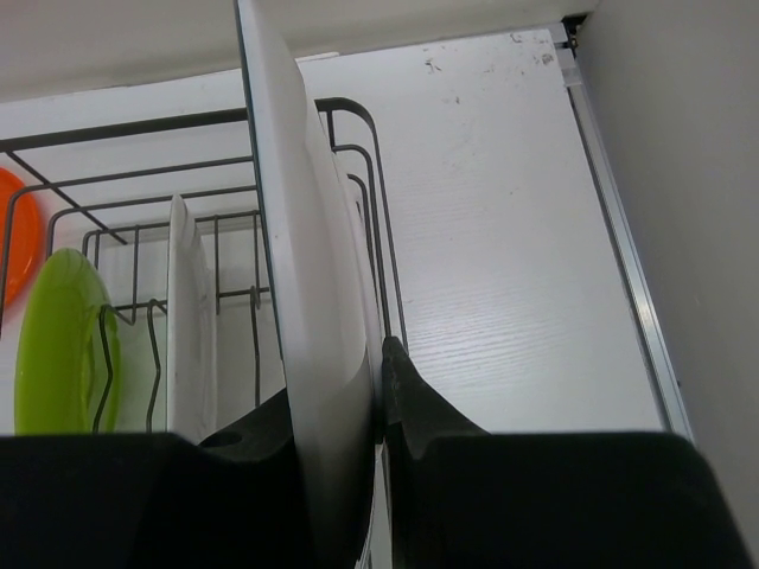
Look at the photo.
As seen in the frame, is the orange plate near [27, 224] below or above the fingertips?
above
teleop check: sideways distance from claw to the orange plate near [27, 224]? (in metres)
left: 0.273
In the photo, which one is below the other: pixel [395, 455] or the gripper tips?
pixel [395, 455]
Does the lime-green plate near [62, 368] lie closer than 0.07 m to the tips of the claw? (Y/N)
N
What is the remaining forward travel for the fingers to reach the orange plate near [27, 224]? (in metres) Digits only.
0.193
